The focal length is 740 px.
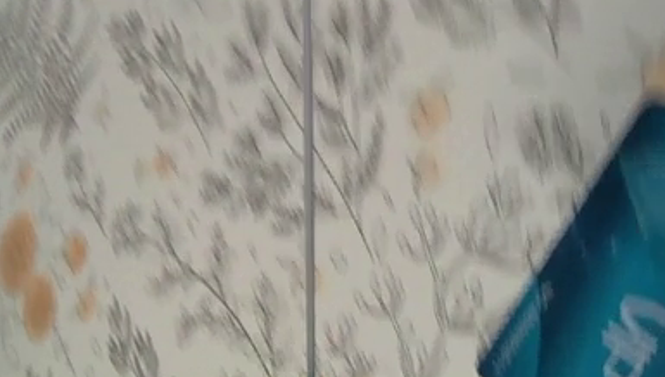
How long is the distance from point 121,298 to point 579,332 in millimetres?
196

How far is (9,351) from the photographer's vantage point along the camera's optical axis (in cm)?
36.5

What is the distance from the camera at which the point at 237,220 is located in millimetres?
274

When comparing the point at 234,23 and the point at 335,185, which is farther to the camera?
the point at 234,23

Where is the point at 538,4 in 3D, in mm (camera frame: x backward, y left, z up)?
(-208, -58, 52)

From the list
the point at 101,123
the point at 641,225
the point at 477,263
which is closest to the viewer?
the point at 641,225

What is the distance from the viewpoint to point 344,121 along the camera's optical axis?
9.75 inches

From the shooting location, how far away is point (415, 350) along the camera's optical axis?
0.216 meters

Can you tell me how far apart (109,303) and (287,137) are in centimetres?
11.7

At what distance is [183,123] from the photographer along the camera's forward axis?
1.000ft

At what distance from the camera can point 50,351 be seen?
0.342 metres

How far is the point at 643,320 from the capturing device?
6.98 inches

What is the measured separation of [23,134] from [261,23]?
0.183m

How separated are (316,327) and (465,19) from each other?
0.352 feet

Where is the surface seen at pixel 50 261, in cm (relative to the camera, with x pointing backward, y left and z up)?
(-35.4, 13.6, -3.5)

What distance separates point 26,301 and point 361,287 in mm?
209

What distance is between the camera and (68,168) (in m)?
0.359

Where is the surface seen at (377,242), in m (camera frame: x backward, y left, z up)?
(-0.231, -0.014, -0.017)

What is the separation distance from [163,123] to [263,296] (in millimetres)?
98

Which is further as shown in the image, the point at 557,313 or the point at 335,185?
the point at 335,185

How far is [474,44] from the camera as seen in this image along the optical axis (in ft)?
0.721

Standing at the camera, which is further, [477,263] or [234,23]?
[234,23]

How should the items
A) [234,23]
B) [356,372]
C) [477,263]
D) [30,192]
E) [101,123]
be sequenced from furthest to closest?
[30,192] → [101,123] → [234,23] → [356,372] → [477,263]
